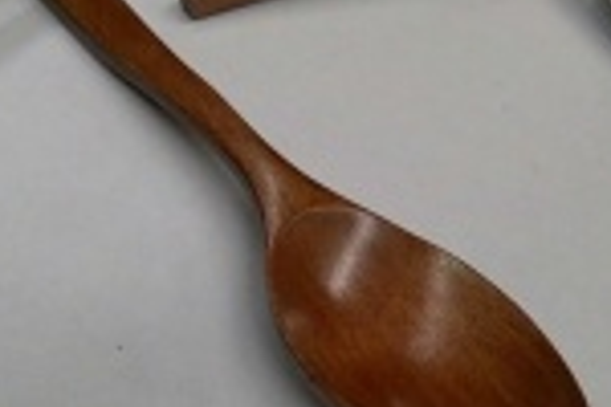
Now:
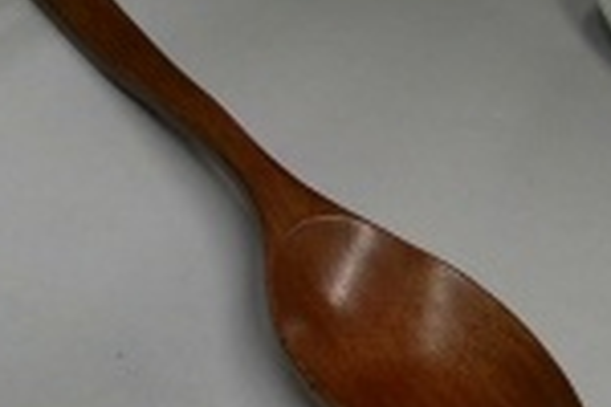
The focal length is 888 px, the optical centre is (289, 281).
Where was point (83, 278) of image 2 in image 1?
[84, 271]
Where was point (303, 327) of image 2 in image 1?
[304, 319]
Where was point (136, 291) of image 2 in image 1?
[137, 283]
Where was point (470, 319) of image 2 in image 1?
[472, 309]
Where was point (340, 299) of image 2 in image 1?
[340, 290]
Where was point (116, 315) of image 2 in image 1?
[116, 308]
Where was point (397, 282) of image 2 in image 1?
[398, 273]
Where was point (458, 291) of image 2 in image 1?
[459, 280]
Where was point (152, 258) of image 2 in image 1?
[153, 250]
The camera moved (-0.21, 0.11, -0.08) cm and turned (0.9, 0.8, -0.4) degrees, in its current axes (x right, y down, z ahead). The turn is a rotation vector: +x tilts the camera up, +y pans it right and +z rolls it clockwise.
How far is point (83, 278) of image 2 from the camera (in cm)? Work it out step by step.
Match in image 1: (84, 271)
Lens distortion: small
Corrected for the turn = (84, 271) rotated by (-0.9, -0.8, 0.4) degrees = (71, 283)
Shift in x = 71 - 83 = -12 px
Pixels from centre = 71 - 289 = -218 px
Depth = (focal length * move right - pixels from centre * move ahead) / shift = (888 * (-0.21) - (-218) * (-0.08)) / (-12) = (-186.48 - 17.44) / (-12) = -203.92 / (-12) = 17.0 cm
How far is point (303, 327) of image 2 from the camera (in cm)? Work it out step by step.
Match in image 1: (304, 319)
Lens distortion: small
Corrected for the turn = (304, 319) rotated by (-0.9, -0.8, 0.4) degrees = (291, 333)
Shift in x = 291 - 303 = -12 px
Pixels from centre = 291 - 289 = 2 px
Depth = (focal length * move right - pixels from centre * move ahead) / shift = (888 * (-0.21) - 2 * (-0.08)) / (-12) = (-186.48 - (-0.16)) / (-12) = -186.32 / (-12) = 15.5 cm
